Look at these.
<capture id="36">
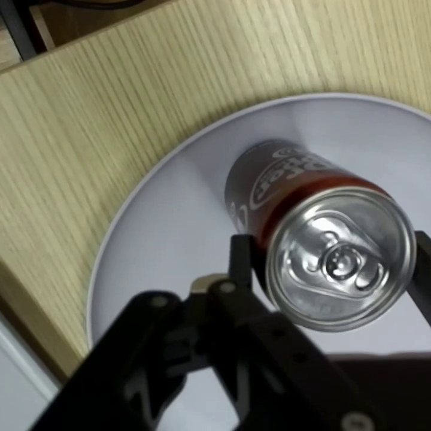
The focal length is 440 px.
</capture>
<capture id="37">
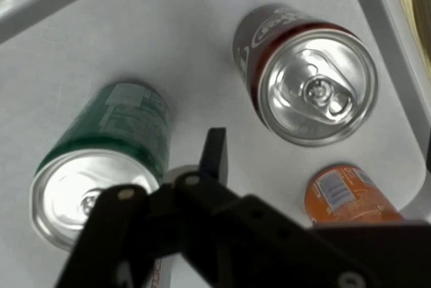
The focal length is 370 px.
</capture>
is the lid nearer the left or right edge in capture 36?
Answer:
Right.
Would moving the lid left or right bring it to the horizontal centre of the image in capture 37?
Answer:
Left.
